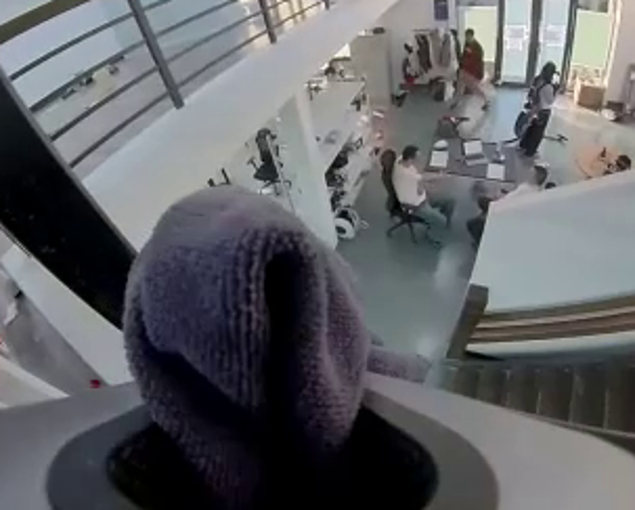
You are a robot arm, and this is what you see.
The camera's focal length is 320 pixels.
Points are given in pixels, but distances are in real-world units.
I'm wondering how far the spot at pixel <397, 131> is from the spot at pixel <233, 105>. Approximately 4.44m.
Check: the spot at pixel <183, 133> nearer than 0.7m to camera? No
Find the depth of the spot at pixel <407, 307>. Maybe 3.54m.
